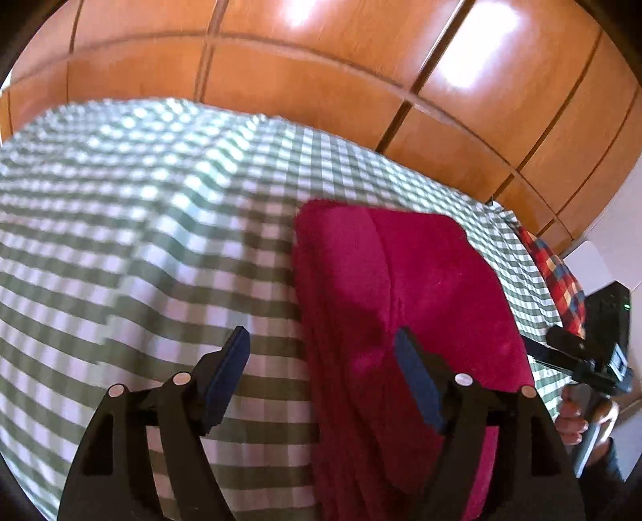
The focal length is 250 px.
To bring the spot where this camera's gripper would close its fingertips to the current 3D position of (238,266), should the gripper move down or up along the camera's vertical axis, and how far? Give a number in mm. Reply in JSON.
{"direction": "up", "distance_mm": 34}

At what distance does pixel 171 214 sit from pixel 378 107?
0.410 meters

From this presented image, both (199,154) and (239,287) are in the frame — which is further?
(199,154)

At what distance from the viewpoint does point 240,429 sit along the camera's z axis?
0.115 m

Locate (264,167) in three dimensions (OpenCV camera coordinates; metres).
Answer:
(-0.062, -0.111, 0.259)

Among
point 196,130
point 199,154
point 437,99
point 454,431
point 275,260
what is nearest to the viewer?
point 454,431

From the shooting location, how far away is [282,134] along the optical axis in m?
0.314

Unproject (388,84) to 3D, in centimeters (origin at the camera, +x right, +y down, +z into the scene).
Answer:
(12.5, -33.0, 34.7)

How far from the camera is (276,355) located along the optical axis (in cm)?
15.2

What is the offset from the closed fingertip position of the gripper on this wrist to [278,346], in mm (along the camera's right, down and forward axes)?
(-27, 18, 25)

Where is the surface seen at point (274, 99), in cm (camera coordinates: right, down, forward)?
(-8.1, -29.8, 36.3)

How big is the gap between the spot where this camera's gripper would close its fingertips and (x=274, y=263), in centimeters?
8.0

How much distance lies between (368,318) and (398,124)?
1.438 ft

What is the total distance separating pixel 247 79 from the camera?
32.4cm

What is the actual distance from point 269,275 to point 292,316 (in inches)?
1.40

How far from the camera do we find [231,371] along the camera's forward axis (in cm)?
8.3

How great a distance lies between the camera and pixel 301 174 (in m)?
0.273

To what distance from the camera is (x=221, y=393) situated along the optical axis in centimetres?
7.2

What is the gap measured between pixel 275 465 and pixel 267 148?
32.0 centimetres

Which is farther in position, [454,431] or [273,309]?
[273,309]

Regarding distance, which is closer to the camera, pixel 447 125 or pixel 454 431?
pixel 454 431

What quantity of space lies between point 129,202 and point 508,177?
0.788 m

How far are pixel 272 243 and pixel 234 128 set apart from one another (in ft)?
0.652

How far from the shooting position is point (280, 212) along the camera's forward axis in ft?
0.742

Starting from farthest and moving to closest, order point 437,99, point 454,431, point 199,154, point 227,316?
point 437,99 > point 199,154 > point 227,316 > point 454,431

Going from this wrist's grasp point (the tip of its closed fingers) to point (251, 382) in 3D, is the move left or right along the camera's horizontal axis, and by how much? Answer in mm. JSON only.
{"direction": "left", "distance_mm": 41}

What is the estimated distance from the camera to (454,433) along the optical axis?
0.045 meters
